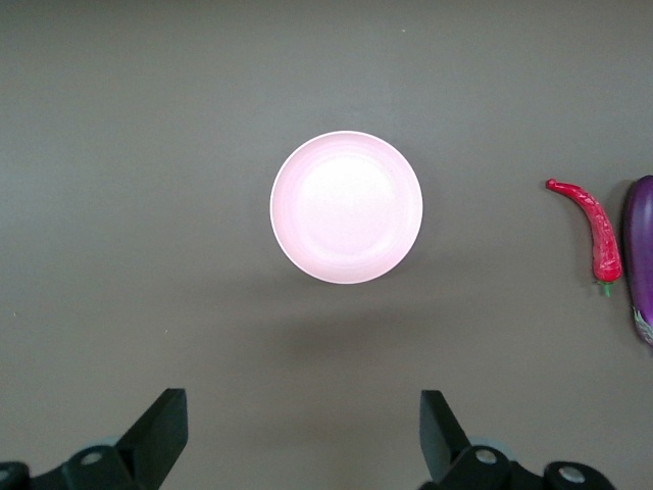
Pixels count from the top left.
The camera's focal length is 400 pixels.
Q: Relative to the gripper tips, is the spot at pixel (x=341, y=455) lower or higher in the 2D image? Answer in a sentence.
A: In the 2D image, the spot at pixel (x=341, y=455) appears lower than the gripper tips.
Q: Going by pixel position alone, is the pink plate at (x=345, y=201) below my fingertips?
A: No.
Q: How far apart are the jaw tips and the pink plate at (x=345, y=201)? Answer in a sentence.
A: Measured at the fingertips, my distance to the pink plate is 15.1 inches.
